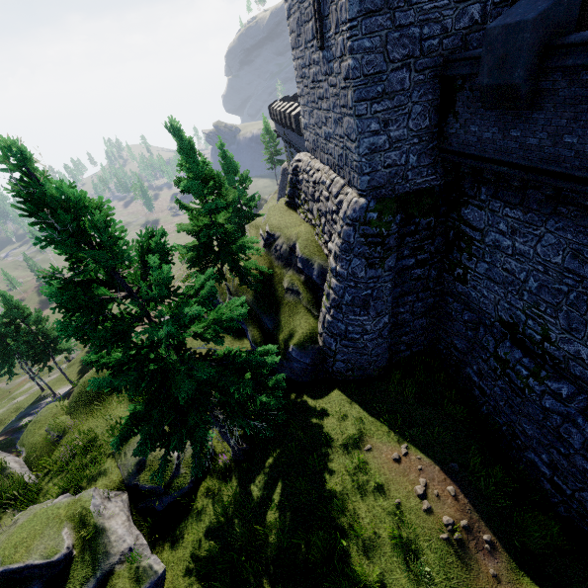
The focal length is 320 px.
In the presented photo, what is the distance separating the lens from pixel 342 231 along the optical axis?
41.5 ft

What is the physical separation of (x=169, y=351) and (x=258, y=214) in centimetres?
2774

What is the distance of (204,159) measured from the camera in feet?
46.8

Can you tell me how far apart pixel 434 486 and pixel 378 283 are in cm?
724

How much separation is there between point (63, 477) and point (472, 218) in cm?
1953

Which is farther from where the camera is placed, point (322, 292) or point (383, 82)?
point (322, 292)

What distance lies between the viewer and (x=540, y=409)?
10107 millimetres

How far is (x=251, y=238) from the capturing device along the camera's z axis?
15994 mm

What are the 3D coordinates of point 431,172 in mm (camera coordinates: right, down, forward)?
(5176, -4581, 12048)

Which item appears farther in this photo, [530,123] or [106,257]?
[530,123]

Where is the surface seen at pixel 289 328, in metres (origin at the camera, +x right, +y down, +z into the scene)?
(-0.27, 1.80, 16.31)

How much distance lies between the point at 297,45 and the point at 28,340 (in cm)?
3707

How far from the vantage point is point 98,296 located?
7.24 metres

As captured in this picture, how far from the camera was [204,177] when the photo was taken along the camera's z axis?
15.6 m

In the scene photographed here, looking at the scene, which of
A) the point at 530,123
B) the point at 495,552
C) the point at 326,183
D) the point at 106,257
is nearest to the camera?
the point at 106,257

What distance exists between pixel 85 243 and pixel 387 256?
32.5ft

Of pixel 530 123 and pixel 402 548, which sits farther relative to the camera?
pixel 402 548

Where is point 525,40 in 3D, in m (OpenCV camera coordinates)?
(5.10, -5.60, 7.11)

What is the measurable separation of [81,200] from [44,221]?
782mm

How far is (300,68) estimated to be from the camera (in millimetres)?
16115

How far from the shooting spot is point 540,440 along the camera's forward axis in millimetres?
10335

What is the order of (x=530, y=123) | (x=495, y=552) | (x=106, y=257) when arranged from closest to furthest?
1. (x=106, y=257)
2. (x=530, y=123)
3. (x=495, y=552)

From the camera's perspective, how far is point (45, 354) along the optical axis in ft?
114
